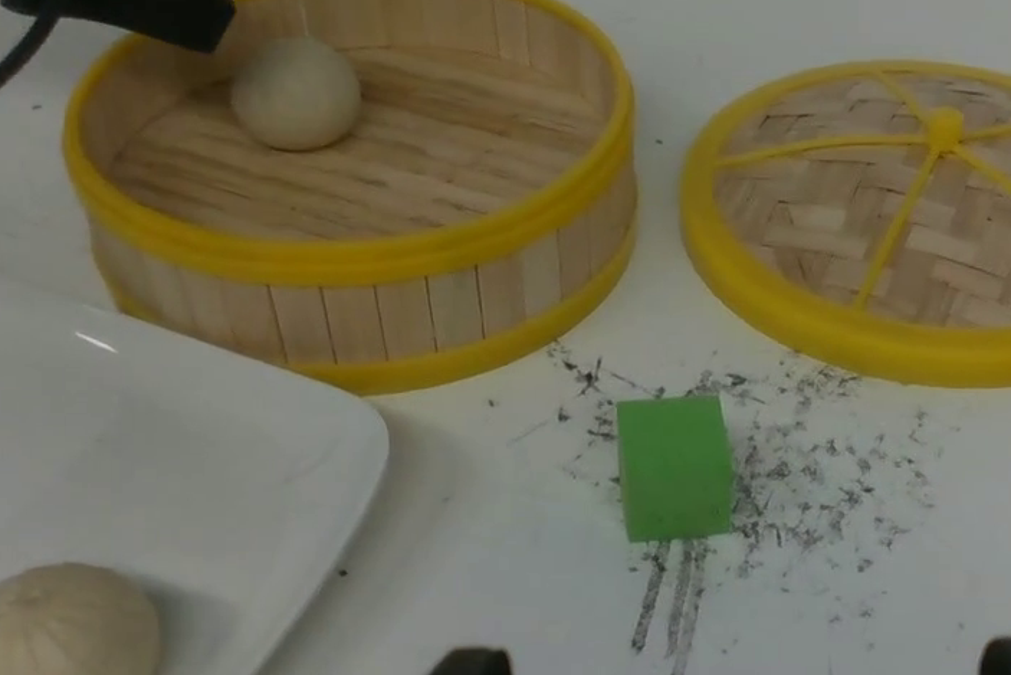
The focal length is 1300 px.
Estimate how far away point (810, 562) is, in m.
0.436
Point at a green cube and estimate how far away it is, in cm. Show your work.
Location: (672, 431)
Opposite edges: (671, 399), (682, 538)
Size in the image = √((682 − 671)² + (538 − 399)²) = 139 px
Physical size ≈ 4.7 cm
Distance = focal length × physical size / size in the image = 1300 × 4.7 / 139 = 44.0 cm
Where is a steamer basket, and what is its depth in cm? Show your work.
Location: (391, 258)
Opposite edges: (76, 188), (631, 173)
Size in the image = √((631 − 76)² + (188 − 173)²) = 555 px
Physical size ≈ 20.4 cm
Distance = focal length × physical size / size in the image = 1300 × 20.4 / 555 = 47.8 cm
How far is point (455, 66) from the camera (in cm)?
60.8
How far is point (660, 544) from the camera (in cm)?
44.0
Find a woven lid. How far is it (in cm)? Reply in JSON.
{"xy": [941, 225], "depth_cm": 52.6}
